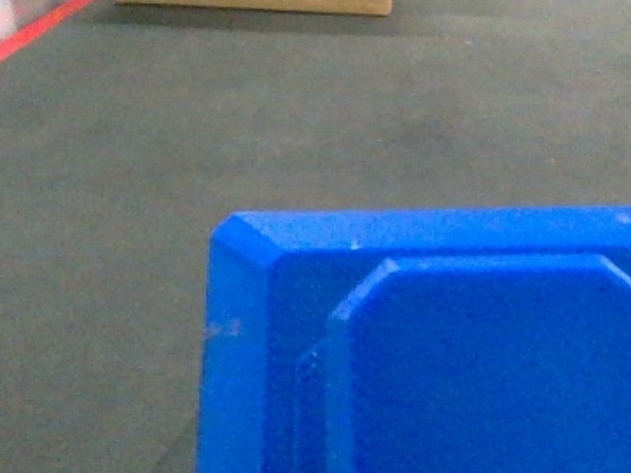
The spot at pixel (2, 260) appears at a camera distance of 52.7 centimeters.
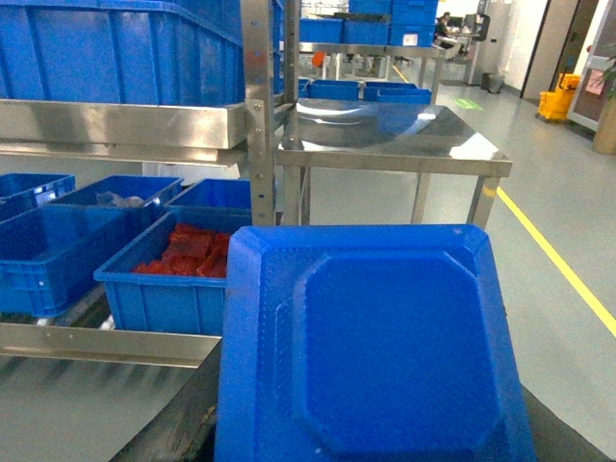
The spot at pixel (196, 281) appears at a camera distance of 91.0 centimeters.
